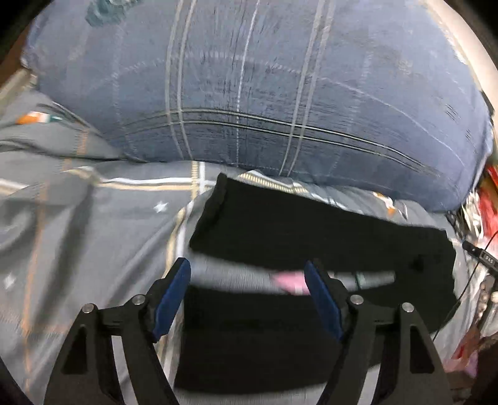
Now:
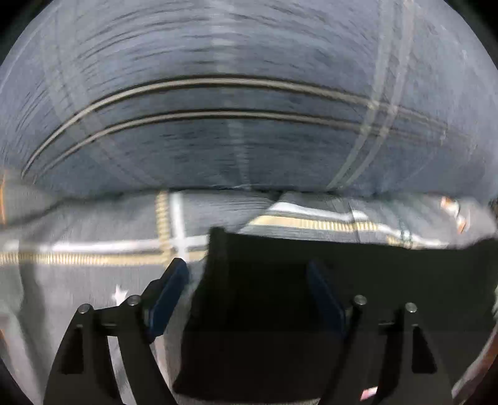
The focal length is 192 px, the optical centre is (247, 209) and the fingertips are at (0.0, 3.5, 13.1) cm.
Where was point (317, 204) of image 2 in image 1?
[272, 177]
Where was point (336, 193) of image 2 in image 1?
[285, 174]
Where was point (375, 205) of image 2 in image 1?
[311, 185]
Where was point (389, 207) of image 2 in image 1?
[322, 188]
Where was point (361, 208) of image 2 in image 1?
[300, 183]
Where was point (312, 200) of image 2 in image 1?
[270, 174]
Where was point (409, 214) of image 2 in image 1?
[338, 194]
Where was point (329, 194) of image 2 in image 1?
[281, 174]
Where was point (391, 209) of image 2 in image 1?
[323, 189]
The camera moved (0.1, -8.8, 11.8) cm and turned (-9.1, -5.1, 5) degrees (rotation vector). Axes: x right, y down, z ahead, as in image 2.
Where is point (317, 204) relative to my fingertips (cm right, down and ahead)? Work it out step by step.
Same point in image 1: (272, 177)
Lens distortion: small
Without the rotation = (272, 177) rotated by (9.1, 5.1, -5) degrees = (287, 141)
Shift in y = 141 - 204 = -63 px
Pixels from centre = 141 - 209 = -68 px
Depth = (focal length * move down - pixels from centre * move ahead) / shift = (192 * (-8.8) - (-68) * 11.8) / (-63) = (-1689.6 - (-802.4)) / (-63) = -887.2 / (-63) = 14.1 cm
Right of the camera: about 5.3 cm
Down from the camera: about -0.4 cm
From the fingertips = (right, down, depth) - fingertips = (5.3, -0.4, 14.1) - (0.0, 3.5, 13.1) = (5.3, -3.9, 1.0) cm
Between the fingers? no
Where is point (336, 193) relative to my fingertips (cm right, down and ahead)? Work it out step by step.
Same point in image 1: (285, 174)
Lens distortion: small
Without the rotation = (285, 174) rotated by (9.1, 5.1, -5) degrees = (300, 136)
Shift in y = 136 - 193 = -57 px
Pixels from centre = 136 - 209 = -73 px
Depth = (focal length * move down - pixels from centre * move ahead) / shift = (192 * (-8.8) - (-73) * 11.8) / (-57) = (-1689.6 - (-861.4)) / (-57) = -828.2 / (-57) = 14.5 cm
Right of the camera: about 7.3 cm
Down from the camera: about -1.3 cm
From the fingertips = (right, down, depth) - fingertips = (7.3, -1.3, 14.5) - (0.0, 3.5, 13.1) = (7.3, -4.8, 1.4) cm
Between the fingers? no
